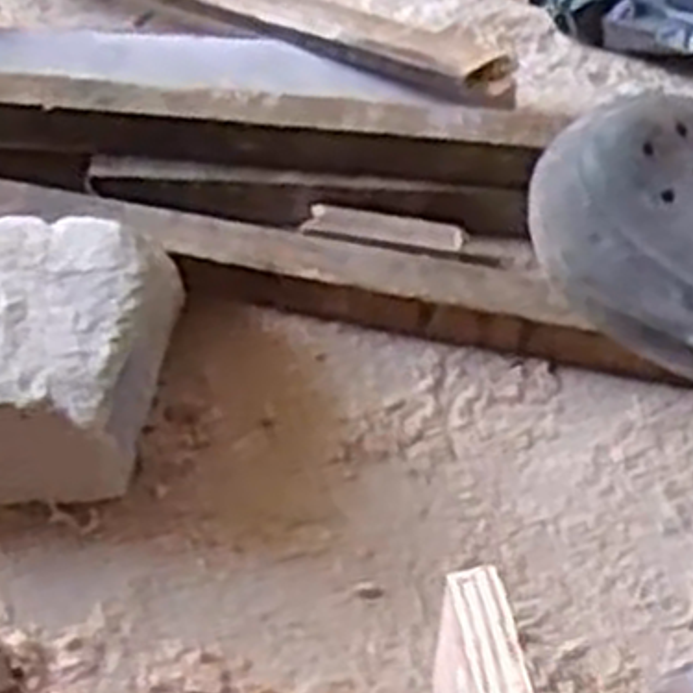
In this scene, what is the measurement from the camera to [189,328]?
710mm

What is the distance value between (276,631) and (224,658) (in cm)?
2.6

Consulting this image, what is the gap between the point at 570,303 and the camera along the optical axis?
0.672 metres

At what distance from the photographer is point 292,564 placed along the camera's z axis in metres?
0.648

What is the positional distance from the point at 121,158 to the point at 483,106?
0.178 metres

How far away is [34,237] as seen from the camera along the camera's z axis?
65.6 centimetres

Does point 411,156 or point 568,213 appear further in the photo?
point 411,156

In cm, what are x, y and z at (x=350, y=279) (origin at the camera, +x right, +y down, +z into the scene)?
(0.2, -3.1, 70.2)

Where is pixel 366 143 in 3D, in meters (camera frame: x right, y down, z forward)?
(0.009, -0.097, 0.723)

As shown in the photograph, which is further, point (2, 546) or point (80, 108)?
point (80, 108)

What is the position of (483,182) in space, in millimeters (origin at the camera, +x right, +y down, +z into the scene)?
(66, -78, 727)

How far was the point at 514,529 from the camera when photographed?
659mm

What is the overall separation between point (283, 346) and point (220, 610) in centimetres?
14.1

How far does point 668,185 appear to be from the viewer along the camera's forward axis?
0.631 m

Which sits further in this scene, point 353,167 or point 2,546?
point 353,167

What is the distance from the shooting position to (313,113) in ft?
2.377

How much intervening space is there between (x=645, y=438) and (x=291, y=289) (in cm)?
18.0

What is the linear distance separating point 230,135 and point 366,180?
0.070 meters

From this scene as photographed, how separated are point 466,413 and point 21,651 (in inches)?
9.10

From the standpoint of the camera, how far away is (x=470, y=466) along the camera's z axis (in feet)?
2.222

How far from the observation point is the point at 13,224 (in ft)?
2.167
